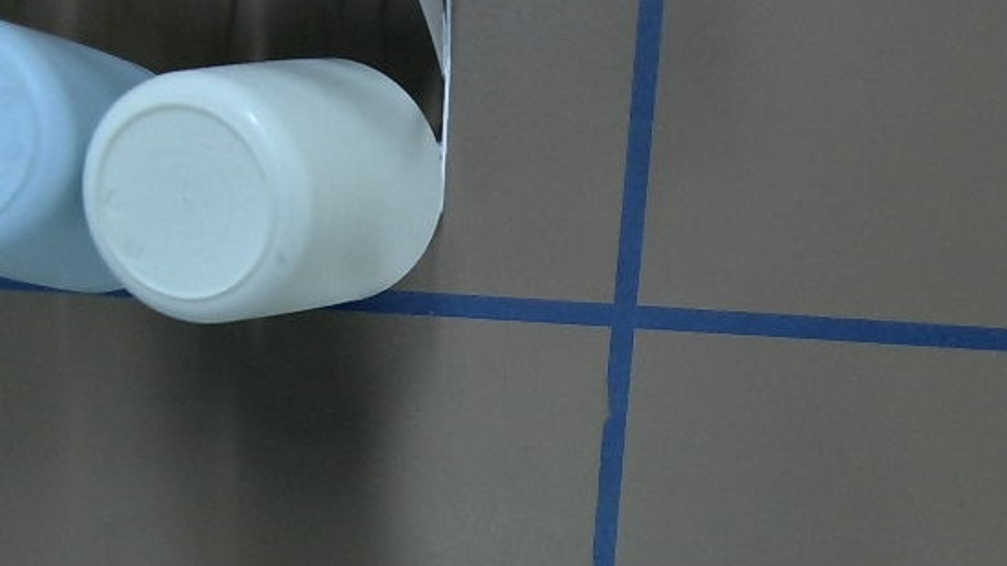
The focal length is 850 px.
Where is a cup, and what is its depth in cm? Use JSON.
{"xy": [271, 187], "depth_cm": 18.9}
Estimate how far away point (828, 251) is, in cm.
35.7
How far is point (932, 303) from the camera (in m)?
0.360
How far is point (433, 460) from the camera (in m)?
0.363
